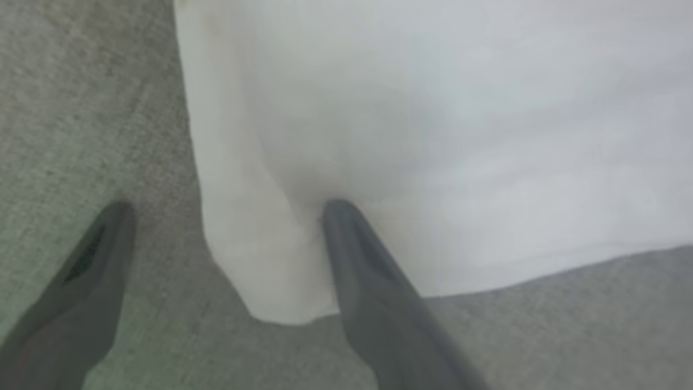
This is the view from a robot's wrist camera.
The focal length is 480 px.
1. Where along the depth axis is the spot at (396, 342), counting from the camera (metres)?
Estimated at 0.072 metres.
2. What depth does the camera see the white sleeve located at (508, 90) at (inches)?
3.7 inches.
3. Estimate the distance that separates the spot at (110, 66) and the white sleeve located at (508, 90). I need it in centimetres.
Looks like 7.0 centimetres.
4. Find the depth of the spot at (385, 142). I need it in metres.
About 0.092 metres.
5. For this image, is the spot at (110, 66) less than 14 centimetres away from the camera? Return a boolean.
true
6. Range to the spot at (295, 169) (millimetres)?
Its depth is about 90 millimetres.
